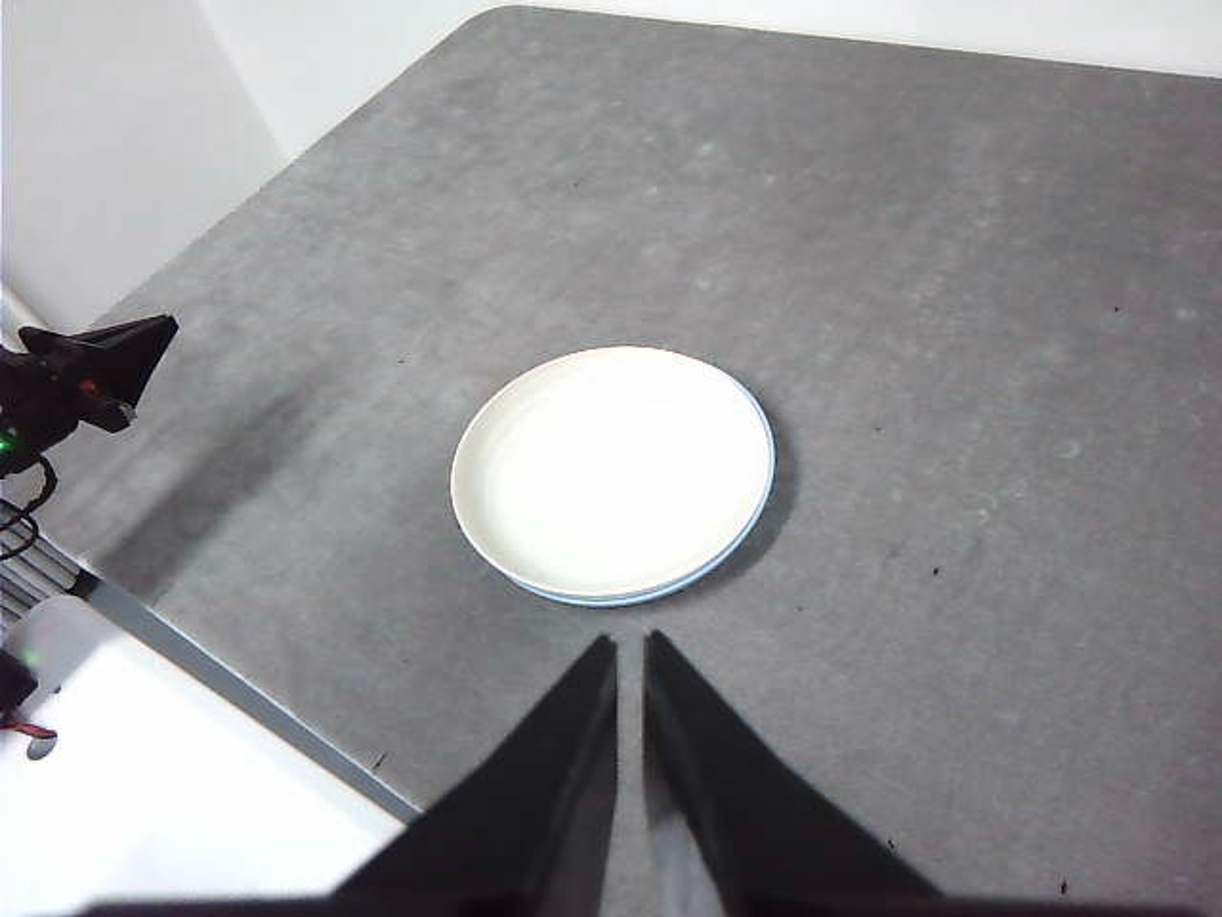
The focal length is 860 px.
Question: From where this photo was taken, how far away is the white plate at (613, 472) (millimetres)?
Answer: 565 mm, roughly.

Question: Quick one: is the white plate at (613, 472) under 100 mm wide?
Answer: No.

